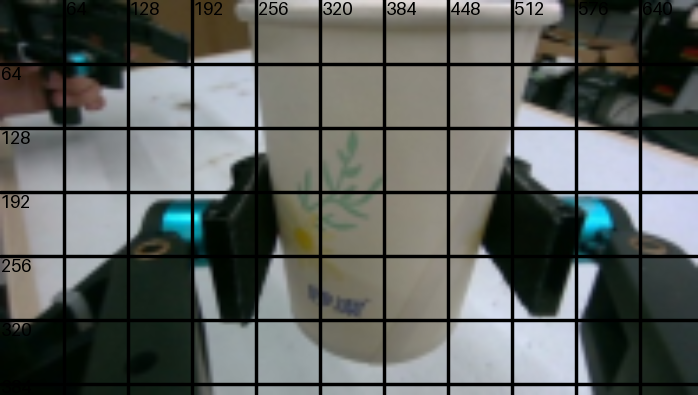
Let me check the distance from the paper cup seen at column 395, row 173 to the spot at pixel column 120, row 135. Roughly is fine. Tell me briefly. Best guess: 390 mm.
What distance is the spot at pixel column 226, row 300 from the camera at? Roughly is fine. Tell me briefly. Roughly 79 mm.
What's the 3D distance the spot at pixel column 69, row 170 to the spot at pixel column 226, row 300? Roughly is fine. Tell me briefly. About 324 mm apart.
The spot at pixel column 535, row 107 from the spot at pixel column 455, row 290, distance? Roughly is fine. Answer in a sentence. I'd say 442 mm.
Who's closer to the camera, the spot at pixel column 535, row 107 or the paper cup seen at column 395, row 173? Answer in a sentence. I'd say the paper cup seen at column 395, row 173.
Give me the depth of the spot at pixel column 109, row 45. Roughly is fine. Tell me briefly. Around 309 mm.
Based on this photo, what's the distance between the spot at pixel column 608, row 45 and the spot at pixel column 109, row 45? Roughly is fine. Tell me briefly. Roughly 2765 mm in a straight line.
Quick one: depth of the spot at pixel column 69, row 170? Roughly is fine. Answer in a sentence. The spot at pixel column 69, row 170 sits about 313 mm away.
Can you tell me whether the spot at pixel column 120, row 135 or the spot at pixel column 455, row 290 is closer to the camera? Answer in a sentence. I'd say the spot at pixel column 455, row 290.
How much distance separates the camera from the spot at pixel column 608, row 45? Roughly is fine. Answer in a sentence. I'd say 2217 mm.
